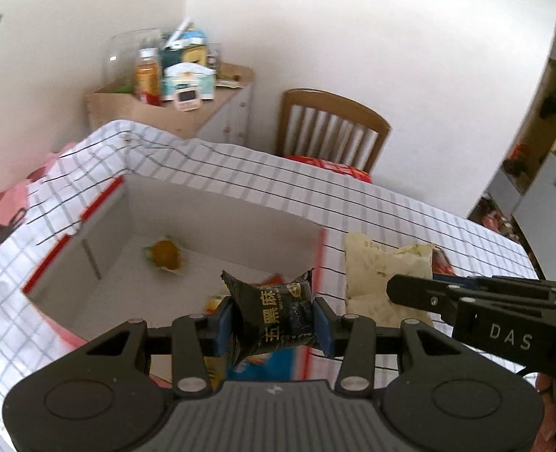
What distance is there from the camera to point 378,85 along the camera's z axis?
0.98 meters

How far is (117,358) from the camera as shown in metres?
0.06

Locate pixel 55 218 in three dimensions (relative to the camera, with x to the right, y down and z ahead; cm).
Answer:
(-36.5, -1.7, 34.9)

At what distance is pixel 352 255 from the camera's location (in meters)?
0.19

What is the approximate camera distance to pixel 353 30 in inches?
33.56

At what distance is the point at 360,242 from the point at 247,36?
1089 mm

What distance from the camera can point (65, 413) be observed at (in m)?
0.04

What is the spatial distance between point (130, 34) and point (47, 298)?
0.68 m

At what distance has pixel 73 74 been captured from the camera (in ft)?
1.57

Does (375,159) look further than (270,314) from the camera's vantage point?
Yes

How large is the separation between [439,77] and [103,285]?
1284mm

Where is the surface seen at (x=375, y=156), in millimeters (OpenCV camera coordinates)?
(395, -285, 1060)

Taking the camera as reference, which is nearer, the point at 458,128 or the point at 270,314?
the point at 270,314

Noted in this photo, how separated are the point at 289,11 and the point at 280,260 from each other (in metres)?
1.00

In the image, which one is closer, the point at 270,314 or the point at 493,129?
the point at 270,314

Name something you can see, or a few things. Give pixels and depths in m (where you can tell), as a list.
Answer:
- black snack packet (276,312): 0.131 m
- clear wrapper (164,253)
- red box (103,200): 0.291 m
- bench (406,219): 0.550 m

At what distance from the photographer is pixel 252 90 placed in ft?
3.56

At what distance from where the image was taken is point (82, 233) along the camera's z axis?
0.860ft
